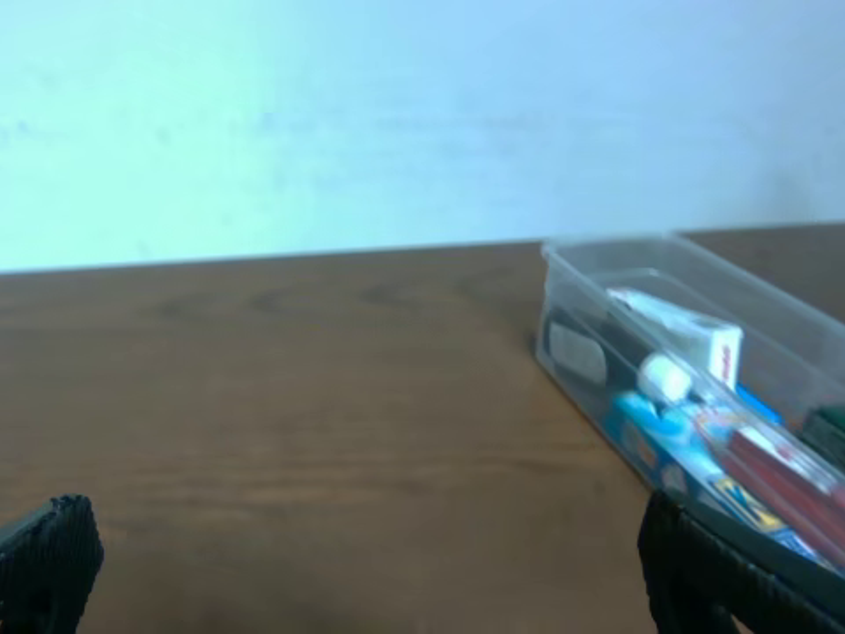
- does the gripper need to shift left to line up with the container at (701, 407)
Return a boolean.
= false
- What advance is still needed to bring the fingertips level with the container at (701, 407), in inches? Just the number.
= 8.9
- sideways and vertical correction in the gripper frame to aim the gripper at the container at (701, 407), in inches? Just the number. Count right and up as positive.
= 8.6, -5.4
